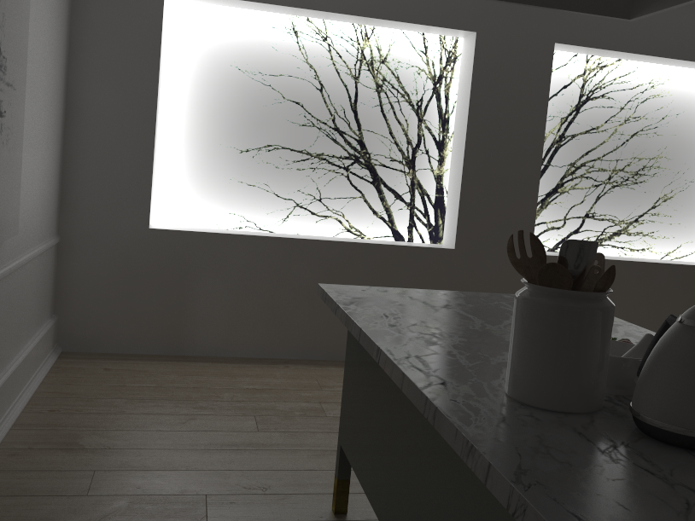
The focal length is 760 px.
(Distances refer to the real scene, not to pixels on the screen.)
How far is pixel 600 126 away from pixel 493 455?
433cm

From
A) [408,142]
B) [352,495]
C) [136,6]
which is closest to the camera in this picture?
[352,495]

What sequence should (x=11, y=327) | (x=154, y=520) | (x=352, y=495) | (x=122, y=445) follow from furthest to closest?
(x=11, y=327)
(x=122, y=445)
(x=352, y=495)
(x=154, y=520)

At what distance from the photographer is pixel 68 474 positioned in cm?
258

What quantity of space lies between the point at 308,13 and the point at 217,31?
59 cm

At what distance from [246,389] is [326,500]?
1.23 m

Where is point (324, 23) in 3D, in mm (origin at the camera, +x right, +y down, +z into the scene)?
(-136, -1430, 4519)

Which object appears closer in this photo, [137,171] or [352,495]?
[352,495]

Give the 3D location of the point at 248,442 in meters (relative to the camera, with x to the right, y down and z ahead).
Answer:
(-0.39, 0.71, 3.00)

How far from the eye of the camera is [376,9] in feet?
13.7

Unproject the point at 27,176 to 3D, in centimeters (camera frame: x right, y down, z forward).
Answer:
(-132, -35, 315)

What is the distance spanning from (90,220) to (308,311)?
4.21 feet

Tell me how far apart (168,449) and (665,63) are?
382cm

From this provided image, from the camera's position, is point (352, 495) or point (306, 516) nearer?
point (306, 516)

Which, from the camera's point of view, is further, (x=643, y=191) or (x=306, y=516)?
(x=643, y=191)

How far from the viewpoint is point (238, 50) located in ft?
14.6

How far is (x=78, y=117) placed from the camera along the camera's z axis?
394 cm

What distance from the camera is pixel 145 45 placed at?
156 inches

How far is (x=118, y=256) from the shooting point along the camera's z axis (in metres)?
4.08

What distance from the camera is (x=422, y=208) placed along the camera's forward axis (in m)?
4.80

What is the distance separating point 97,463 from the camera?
269cm

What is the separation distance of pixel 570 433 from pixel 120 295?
332cm

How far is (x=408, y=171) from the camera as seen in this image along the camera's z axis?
475cm
